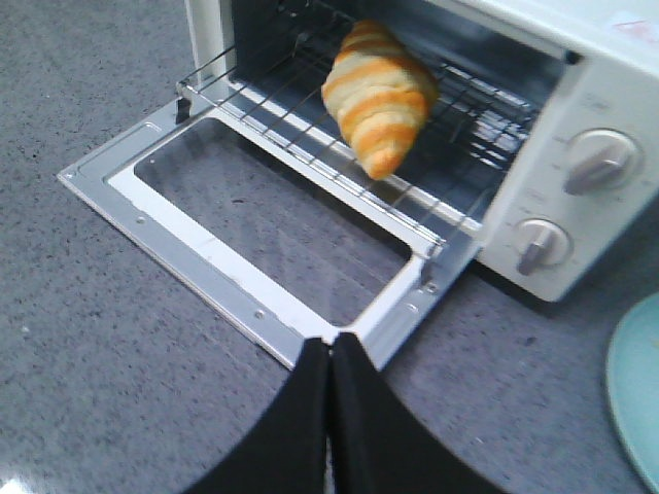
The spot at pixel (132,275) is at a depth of 38 centimeters.
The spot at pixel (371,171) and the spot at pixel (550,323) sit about 18 centimeters from each other.
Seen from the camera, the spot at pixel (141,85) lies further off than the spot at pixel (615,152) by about 26 centimeters.
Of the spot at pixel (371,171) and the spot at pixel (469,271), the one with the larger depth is the spot at pixel (469,271).
